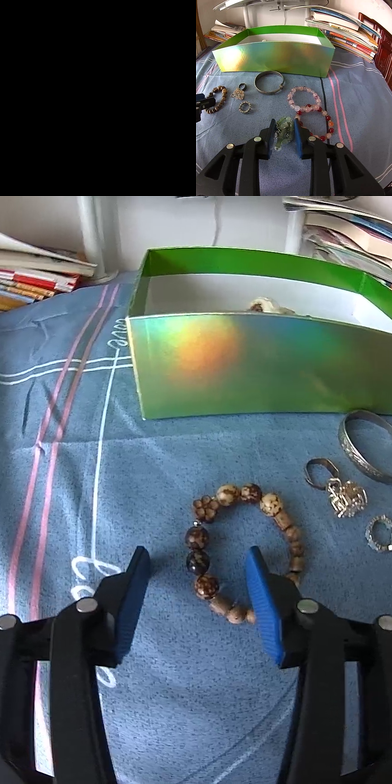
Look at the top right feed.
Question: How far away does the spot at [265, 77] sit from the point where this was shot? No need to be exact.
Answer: 0.18 meters

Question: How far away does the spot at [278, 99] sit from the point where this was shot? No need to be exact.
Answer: 0.15 meters

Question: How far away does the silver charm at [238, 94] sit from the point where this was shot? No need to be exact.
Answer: 0.14 meters

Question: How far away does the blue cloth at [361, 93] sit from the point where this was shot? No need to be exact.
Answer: 0.18 meters

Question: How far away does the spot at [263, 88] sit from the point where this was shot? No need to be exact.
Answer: 0.17 meters

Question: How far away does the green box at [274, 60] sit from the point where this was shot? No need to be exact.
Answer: 0.17 meters

